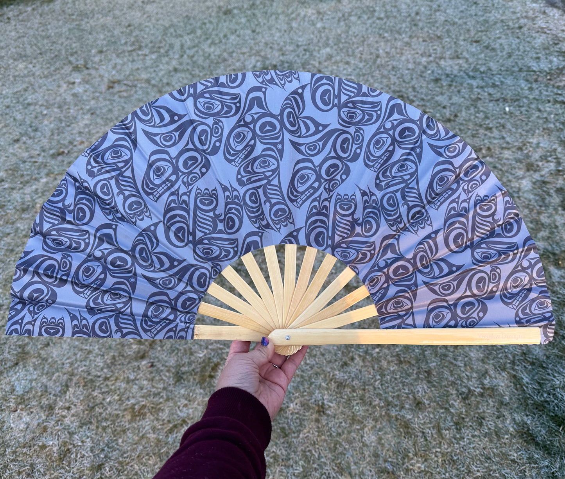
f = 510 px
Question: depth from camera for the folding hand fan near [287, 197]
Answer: 675 millimetres.

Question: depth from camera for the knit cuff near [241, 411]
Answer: 622 millimetres.

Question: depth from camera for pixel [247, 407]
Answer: 628 millimetres.

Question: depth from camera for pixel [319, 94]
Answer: 674 millimetres.

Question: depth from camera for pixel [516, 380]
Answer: 851 millimetres.

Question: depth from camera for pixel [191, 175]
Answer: 672 millimetres.

